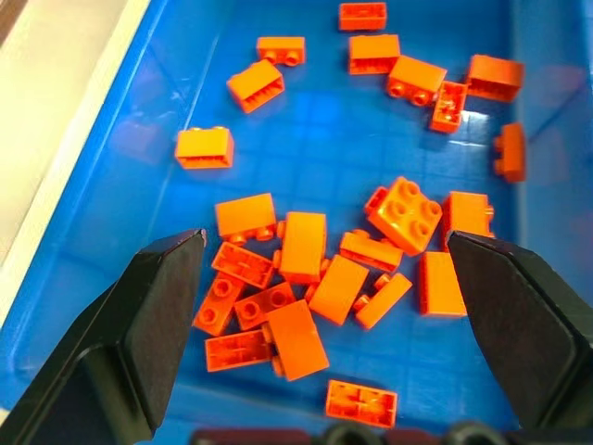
Width across the orange block at (254, 87), please. (Unit: mm)
Answer: 32
What's the distance to the glossy blue plastic tray from the camera position (mm)?
Answer: 220
Estimate how far from the lens the orange block at (254, 87) is. (Unit: mm)
Answer: 225
